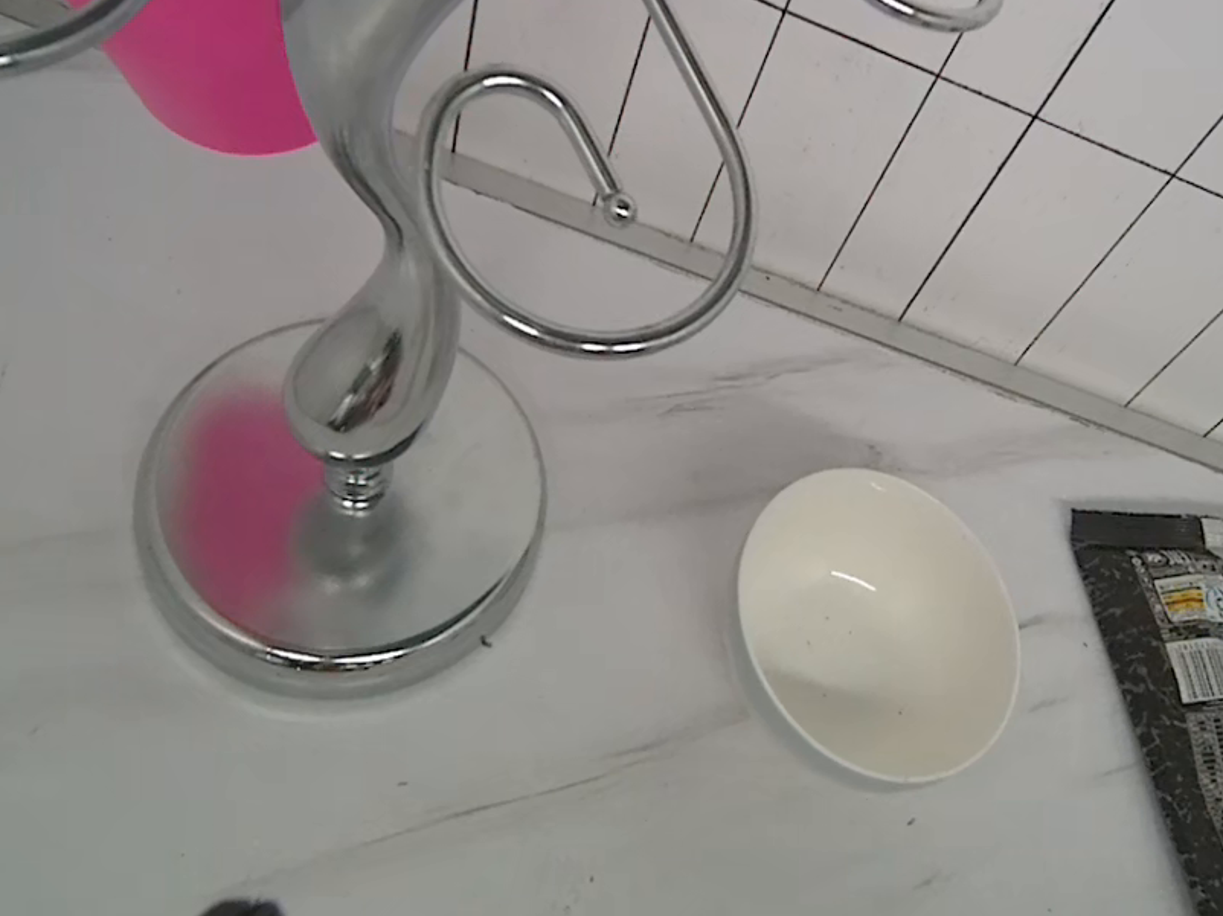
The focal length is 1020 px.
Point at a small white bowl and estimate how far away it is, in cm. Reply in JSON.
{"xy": [879, 619], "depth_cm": 44.5}
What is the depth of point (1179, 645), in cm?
50.6
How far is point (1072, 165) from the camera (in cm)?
51.7
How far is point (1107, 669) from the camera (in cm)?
50.0
